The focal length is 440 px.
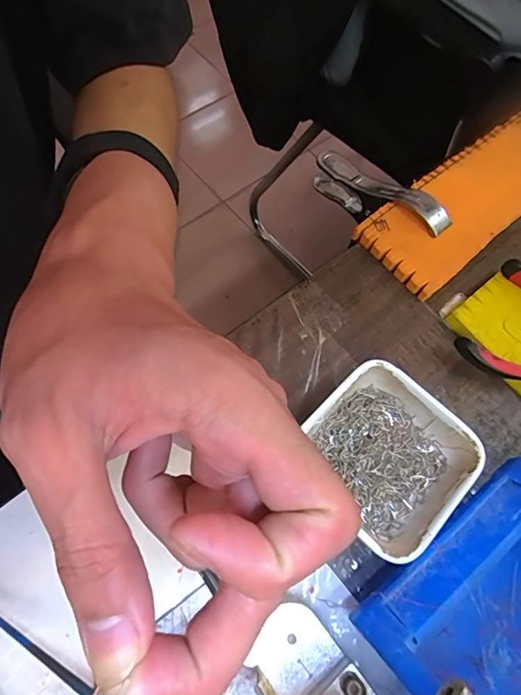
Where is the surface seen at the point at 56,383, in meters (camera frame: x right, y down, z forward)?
(-0.052, 0.009, 0.112)

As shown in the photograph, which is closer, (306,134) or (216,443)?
(216,443)

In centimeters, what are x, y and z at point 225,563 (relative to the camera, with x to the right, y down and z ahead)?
(-0.8, 4.7, 9.6)

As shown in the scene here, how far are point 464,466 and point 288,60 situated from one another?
65.1 centimetres

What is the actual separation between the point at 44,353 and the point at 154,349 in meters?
0.031

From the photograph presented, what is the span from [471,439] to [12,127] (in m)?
0.308

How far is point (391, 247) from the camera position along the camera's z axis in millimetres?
303

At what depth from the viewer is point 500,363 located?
0.259 m

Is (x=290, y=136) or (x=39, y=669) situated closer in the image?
(x=39, y=669)

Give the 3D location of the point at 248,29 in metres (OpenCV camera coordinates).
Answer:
(-0.017, -0.451, 0.631)

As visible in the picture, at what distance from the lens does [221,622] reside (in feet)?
0.357

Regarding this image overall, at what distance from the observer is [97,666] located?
0.344ft

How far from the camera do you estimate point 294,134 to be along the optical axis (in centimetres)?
83.3

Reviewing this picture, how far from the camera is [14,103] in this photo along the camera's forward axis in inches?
9.82

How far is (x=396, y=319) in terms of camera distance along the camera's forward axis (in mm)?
287

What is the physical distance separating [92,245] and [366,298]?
0.628 feet

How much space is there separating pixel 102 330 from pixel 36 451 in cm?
3.4

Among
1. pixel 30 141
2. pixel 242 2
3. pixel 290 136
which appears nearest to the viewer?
pixel 30 141

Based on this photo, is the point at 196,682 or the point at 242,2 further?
the point at 242,2

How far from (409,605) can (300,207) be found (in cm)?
106.4

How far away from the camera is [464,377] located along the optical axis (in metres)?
0.278

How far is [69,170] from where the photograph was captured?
0.704ft

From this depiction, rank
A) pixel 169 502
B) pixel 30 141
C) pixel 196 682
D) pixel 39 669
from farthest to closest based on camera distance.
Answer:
pixel 30 141
pixel 39 669
pixel 169 502
pixel 196 682
